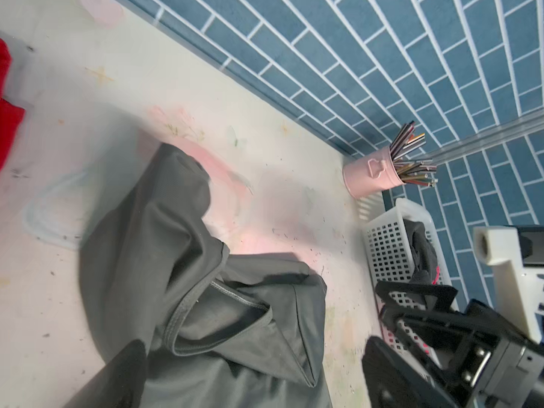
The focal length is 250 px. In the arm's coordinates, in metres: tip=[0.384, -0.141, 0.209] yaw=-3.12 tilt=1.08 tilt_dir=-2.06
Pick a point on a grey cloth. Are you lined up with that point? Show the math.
Grey cloth: at (226, 318)
Where the gripper would land if lowered vertically: (110, 335)
Gap right in the image: about 0.115 m
Gap up in the image: about 0.014 m
Image right, in the arm's axes = (cos(yaw), sin(yaw)) = (cos(-3.12), sin(-3.12)) = (-1.000, -0.022)
Image up, in the arm's axes = (-sin(yaw), cos(yaw)) = (0.022, -1.000)
Move = gap right * image right + gap up * image up = 0.115 * (-1.000, -0.022) + 0.014 * (0.022, -1.000) = (-0.115, -0.017) m
New position = tip + move = (0.384, -0.141) + (-0.115, -0.017) = (0.269, -0.158) m
Length of the move = sqrt((-0.115)^2 + (-0.017)^2) = 0.116 m
Lined up (within 0.02 m)? 0.116 >= 0.02, so no
